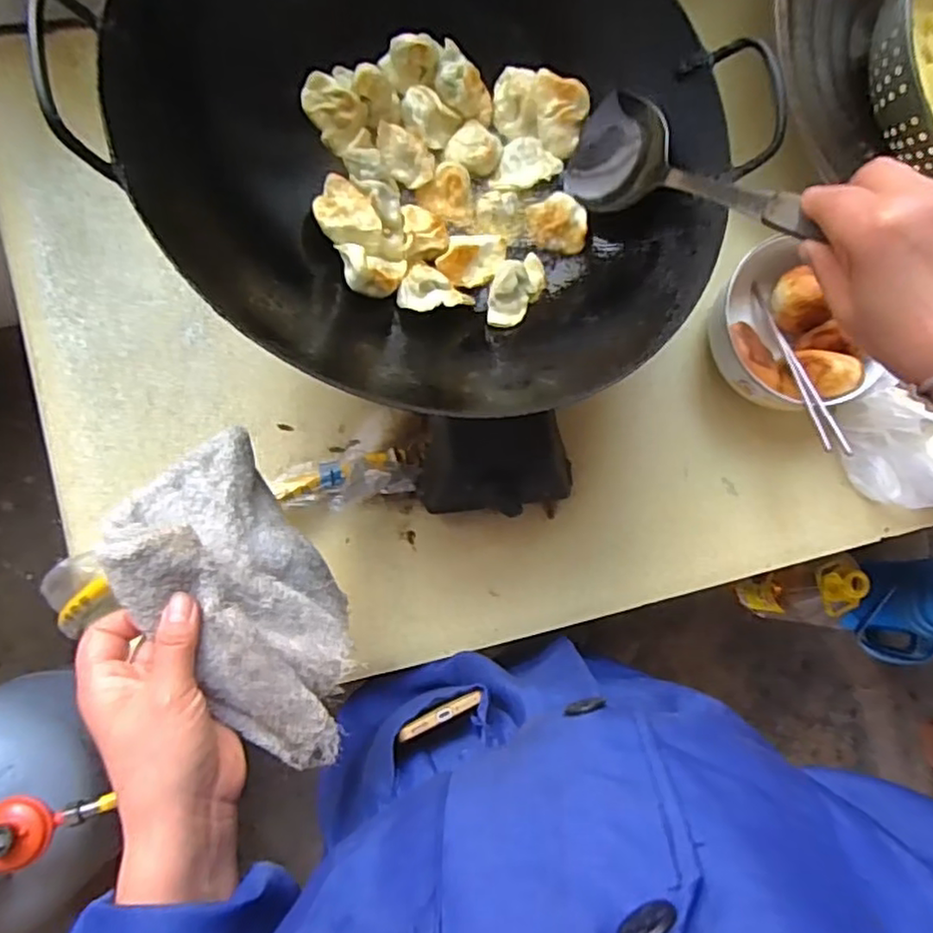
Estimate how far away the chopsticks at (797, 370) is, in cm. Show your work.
Edges: (755, 293), (844, 455)
True size ≈ 18.6 cm
Size in the image = √((844 − 755)² + (455 − 293)²) = 185 px
Focal length ≈ 660 px
Distance = focal length × true size / size in the image = 660 × 18.6 / 185 = 66.4 cm
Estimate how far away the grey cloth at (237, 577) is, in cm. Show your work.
Edges: (155, 479), (330, 765)
True size ≈ 22.7 cm
Size in the image = √((330 − 155)² + (765 − 479)²) = 335 px
Distance = focal length × true size / size in the image = 660 × 22.7 / 335 = 44.7 cm
